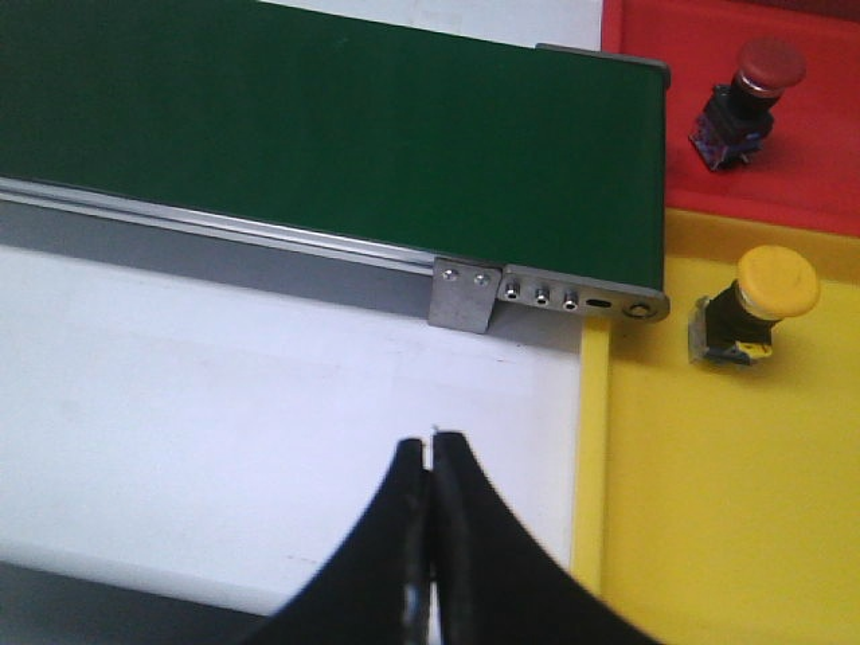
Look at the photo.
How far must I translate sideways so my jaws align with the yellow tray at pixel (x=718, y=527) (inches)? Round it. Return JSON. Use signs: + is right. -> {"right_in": 6}
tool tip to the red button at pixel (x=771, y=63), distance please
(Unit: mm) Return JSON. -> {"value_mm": 366}
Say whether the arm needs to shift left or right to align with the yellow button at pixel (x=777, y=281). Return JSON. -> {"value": "right"}
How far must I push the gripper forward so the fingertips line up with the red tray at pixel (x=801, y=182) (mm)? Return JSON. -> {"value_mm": 341}
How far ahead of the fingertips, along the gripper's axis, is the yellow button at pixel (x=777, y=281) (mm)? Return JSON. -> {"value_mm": 200}
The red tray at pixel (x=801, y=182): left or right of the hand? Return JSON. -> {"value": "right"}
